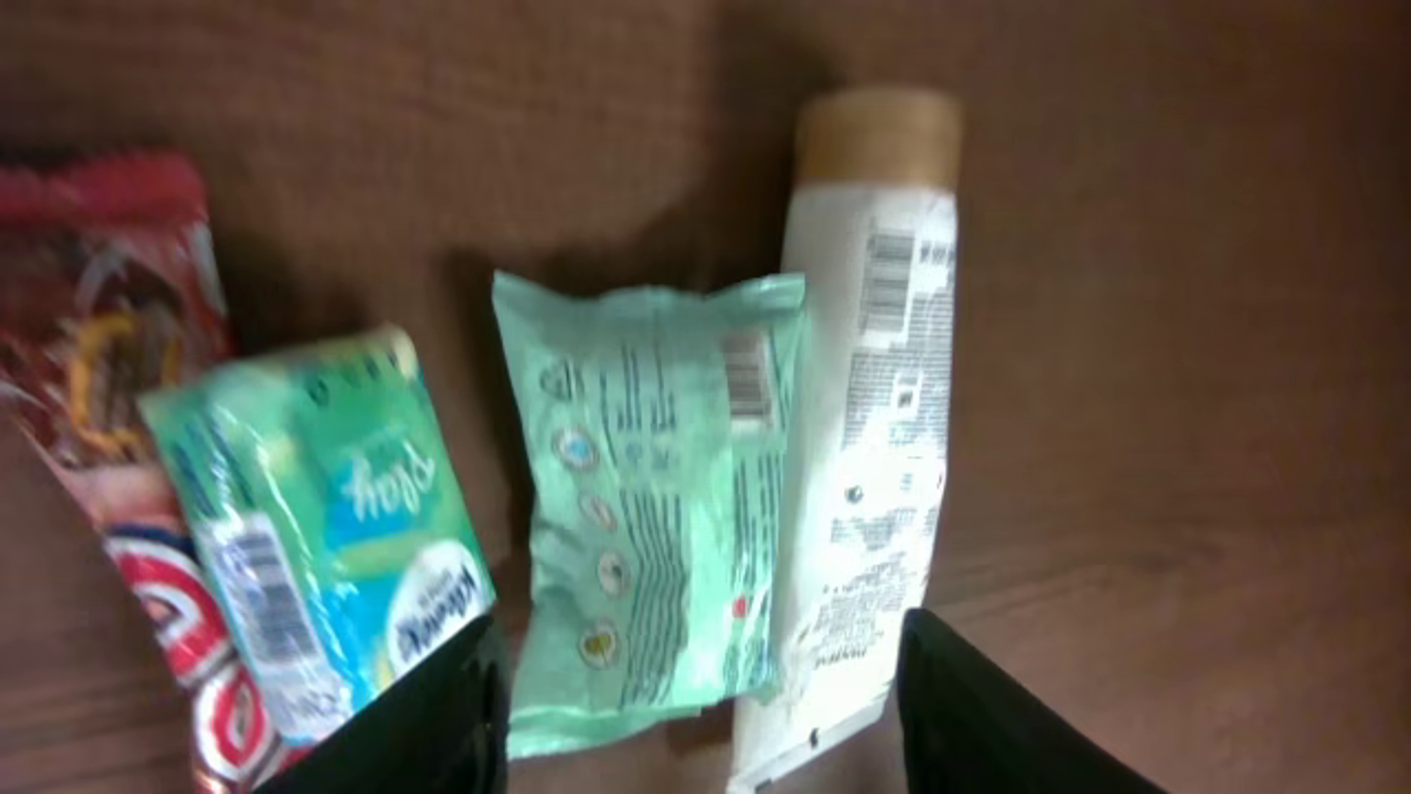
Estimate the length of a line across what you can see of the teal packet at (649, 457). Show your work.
Physical span ≈ 11.7 cm
Opposite edges: (649, 287), (649, 726)
Span in the image = 726 - 287 = 439 px
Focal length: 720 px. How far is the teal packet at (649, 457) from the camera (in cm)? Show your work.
Depth = focal length * physical span / span in the image = 720 * 11.7 / 439 = 19.2 cm
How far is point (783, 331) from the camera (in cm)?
19.9
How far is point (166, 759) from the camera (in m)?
0.17
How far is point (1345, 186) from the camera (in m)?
0.42
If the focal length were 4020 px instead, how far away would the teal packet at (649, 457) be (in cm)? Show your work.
Depth = focal length * physical span / span in the image = 4020 * 11.7 / 439 = 107.1 cm
